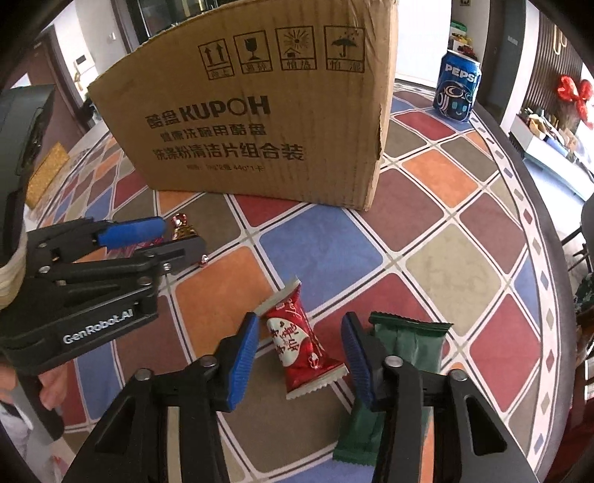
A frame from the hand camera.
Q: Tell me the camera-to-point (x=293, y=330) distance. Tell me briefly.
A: 0.113m.
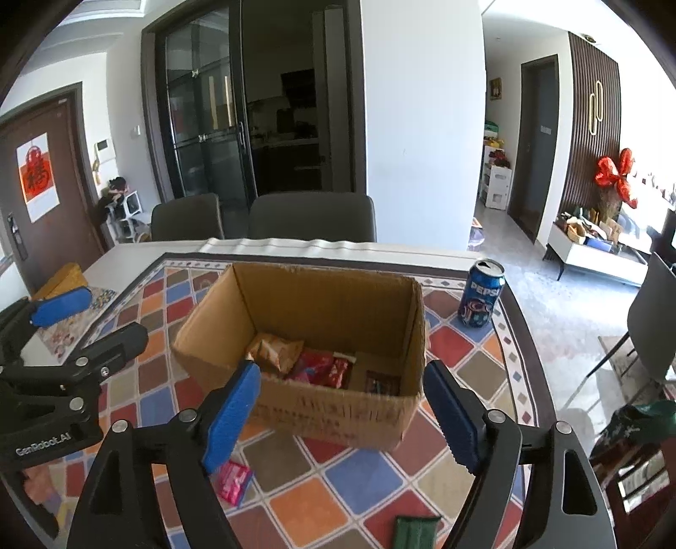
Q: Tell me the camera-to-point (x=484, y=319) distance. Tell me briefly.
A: 0.387m.
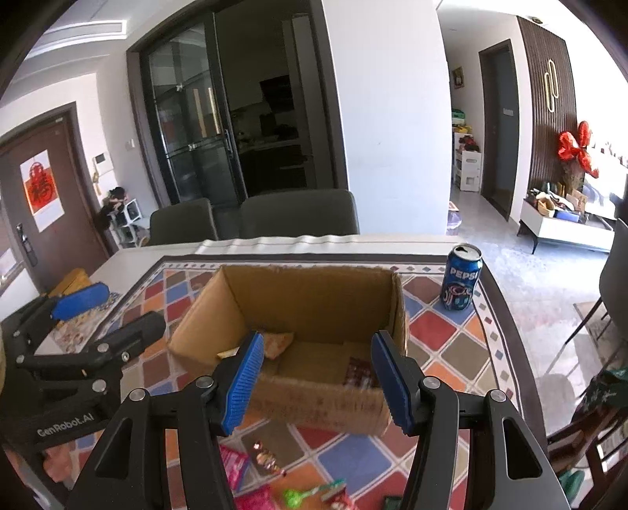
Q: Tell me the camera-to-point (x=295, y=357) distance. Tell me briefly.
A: 0.346m.
